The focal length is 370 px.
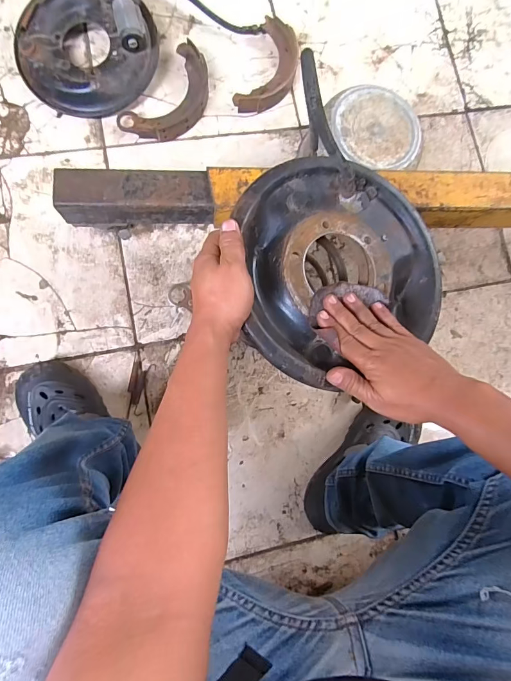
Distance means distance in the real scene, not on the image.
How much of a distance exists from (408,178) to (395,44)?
459 millimetres

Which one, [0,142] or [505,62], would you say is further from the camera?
[505,62]

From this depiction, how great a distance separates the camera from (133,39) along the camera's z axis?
68.1cm

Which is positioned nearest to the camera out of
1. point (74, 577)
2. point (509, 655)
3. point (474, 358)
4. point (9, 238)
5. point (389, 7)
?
point (74, 577)

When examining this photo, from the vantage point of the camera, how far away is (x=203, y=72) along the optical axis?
729 mm

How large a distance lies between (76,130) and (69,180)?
26.7 cm

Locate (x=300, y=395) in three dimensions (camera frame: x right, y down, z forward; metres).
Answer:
(0.085, 0.105, 0.709)

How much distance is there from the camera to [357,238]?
1.454ft

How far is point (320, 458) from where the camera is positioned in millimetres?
693

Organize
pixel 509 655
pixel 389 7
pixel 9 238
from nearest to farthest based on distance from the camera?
pixel 509 655 → pixel 9 238 → pixel 389 7

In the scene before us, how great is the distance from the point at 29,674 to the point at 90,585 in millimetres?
46

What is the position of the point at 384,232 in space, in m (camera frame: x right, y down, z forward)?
(0.159, -0.134, 0.457)

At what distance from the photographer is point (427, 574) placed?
1.132 ft

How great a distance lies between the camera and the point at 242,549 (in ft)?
2.144

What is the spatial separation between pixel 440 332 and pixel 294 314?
1.589ft

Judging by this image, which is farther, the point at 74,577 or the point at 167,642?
the point at 74,577

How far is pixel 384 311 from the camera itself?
42.2 cm

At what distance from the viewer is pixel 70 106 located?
28.01 inches

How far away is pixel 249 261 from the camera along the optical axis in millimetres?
415

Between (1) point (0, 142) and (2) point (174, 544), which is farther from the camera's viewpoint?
(1) point (0, 142)

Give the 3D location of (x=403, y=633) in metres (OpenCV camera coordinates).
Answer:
(0.129, 0.257, 0.323)

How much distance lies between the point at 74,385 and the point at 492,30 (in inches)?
47.16

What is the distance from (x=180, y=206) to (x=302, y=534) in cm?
60.1
